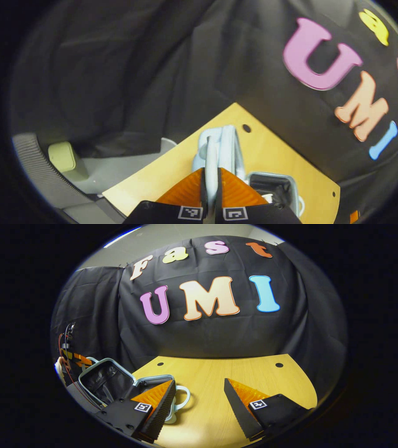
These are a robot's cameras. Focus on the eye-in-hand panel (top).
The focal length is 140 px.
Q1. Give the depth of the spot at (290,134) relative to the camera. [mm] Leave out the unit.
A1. 616

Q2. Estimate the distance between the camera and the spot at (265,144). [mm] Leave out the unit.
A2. 587

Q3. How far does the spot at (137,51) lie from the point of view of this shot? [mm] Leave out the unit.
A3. 509

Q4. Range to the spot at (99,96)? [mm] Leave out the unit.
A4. 533

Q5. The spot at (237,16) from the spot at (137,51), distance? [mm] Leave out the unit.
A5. 487

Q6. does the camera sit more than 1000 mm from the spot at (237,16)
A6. no

